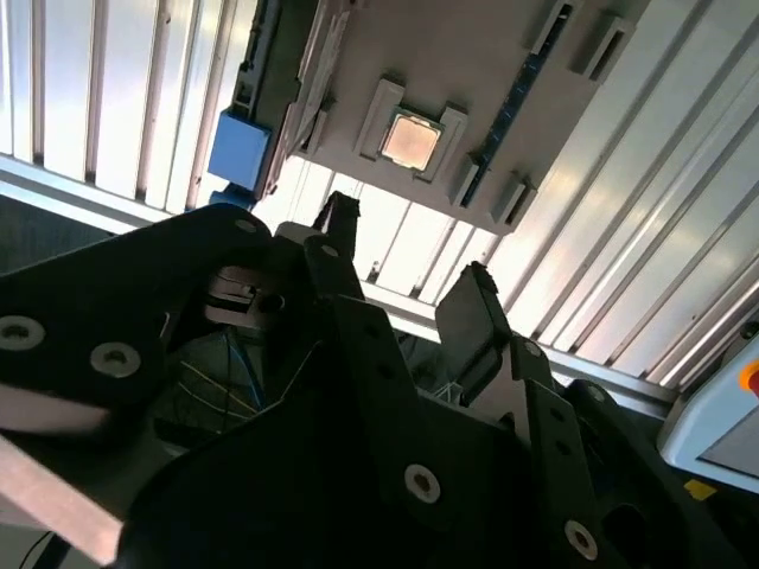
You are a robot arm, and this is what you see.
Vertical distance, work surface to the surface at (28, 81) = 0.000 metres
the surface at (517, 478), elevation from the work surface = 0.292 metres
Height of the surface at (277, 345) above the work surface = 0.262 metres
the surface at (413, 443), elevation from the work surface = 0.299 metres
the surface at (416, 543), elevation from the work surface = 0.313 metres
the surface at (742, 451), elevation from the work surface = 0.040 metres
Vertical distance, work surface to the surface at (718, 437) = 0.042 metres
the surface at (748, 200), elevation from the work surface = 0.000 metres
